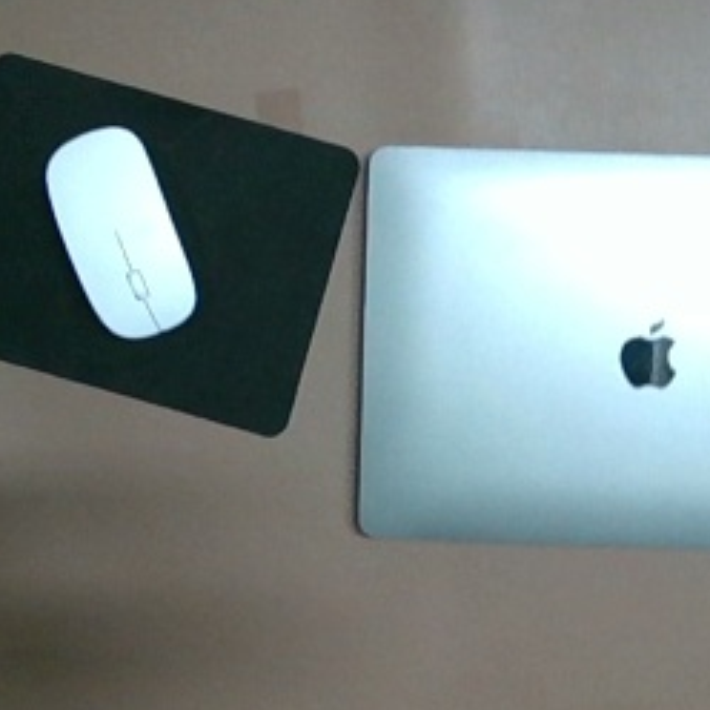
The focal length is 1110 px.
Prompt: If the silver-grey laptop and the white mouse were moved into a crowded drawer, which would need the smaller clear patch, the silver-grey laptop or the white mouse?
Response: The white mouse

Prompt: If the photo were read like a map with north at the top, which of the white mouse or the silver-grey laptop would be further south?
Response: The silver-grey laptop

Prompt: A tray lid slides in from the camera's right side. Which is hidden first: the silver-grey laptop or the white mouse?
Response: The silver-grey laptop

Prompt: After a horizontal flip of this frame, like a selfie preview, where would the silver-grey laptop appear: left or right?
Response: Left

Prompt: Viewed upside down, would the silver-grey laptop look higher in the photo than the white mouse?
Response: Yes

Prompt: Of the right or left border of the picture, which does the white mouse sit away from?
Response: Right

